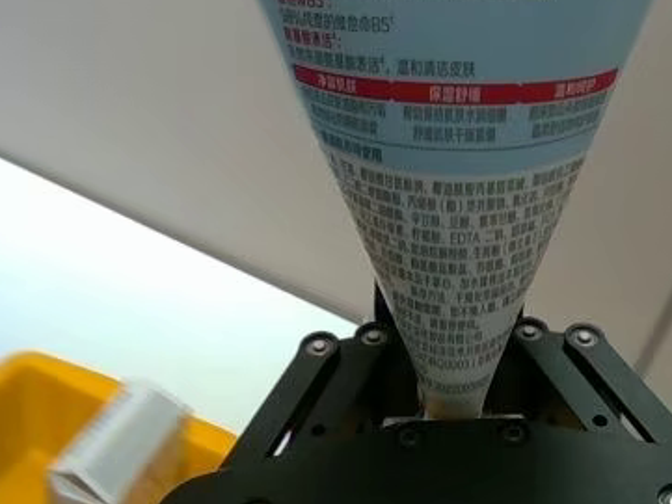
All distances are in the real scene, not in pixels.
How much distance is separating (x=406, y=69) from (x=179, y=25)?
47.7 cm

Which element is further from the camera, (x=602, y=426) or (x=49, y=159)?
(x=49, y=159)

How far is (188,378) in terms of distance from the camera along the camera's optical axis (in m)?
0.521

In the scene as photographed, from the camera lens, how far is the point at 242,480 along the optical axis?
120 mm

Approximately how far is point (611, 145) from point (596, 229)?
0.059 metres

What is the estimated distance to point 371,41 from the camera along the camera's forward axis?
0.088m

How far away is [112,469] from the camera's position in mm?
326

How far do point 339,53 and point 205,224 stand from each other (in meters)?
0.545

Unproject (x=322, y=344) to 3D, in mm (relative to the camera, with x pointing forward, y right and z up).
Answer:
(157, -2, -19)

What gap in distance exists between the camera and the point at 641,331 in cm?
46.6

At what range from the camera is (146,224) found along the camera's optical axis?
0.661 m

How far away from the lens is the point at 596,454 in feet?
0.387

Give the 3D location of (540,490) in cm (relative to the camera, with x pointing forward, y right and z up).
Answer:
(11.3, 3.2, -3.7)

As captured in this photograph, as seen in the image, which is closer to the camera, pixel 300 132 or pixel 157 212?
pixel 300 132

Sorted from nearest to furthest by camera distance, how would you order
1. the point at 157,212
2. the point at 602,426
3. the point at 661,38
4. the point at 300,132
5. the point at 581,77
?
the point at 581,77 → the point at 602,426 → the point at 661,38 → the point at 300,132 → the point at 157,212

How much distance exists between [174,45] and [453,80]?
1.608 ft

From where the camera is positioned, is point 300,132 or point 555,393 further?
point 300,132

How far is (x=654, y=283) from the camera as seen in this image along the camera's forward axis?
442mm

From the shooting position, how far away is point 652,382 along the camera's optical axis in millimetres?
482

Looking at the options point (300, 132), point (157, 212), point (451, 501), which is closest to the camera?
point (451, 501)

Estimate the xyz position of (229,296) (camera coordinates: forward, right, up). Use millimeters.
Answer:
(589, -81, -34)

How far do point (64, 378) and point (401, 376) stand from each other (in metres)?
0.301

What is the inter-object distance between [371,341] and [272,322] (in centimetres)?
42.3
